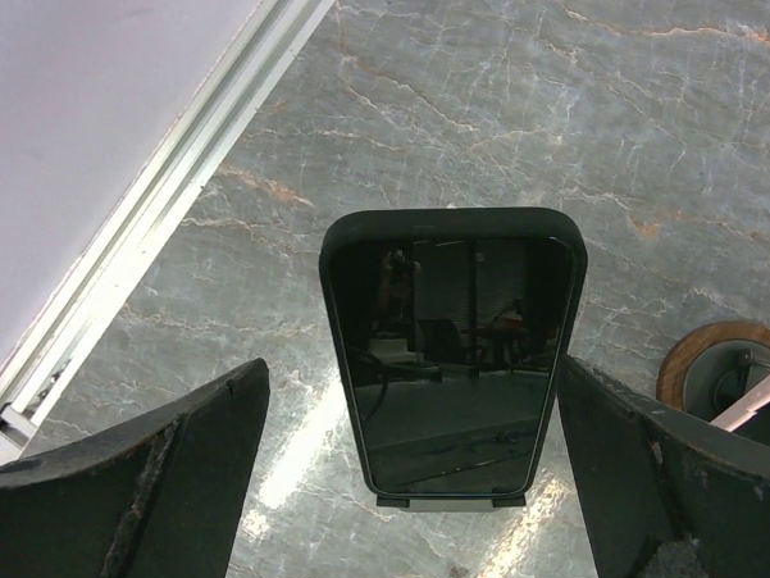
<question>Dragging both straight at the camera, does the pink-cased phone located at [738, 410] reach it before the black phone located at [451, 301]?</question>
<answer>no</answer>
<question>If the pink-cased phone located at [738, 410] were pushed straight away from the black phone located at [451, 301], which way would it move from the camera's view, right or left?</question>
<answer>right</answer>
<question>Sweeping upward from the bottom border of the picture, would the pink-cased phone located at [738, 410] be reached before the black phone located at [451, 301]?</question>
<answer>yes</answer>
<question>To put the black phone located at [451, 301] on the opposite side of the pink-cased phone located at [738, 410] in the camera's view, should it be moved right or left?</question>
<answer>right</answer>
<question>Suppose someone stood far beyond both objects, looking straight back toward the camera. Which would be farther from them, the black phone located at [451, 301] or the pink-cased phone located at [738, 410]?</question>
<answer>the black phone</answer>
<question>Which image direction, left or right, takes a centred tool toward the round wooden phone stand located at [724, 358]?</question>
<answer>right</answer>
